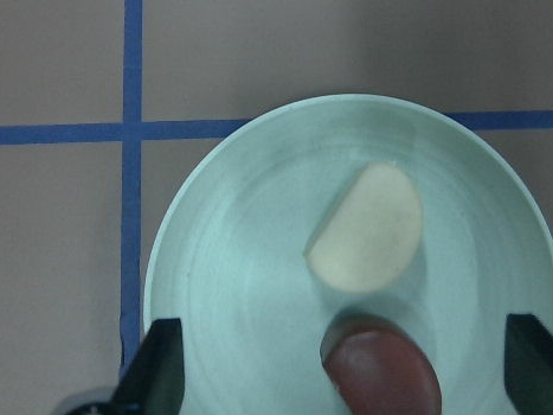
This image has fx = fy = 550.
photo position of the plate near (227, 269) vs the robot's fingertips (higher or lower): Higher.
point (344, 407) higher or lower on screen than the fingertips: Lower.
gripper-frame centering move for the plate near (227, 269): 4.8 centimeters left / 2.4 centimeters down.
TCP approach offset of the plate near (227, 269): 11.7 centimeters.
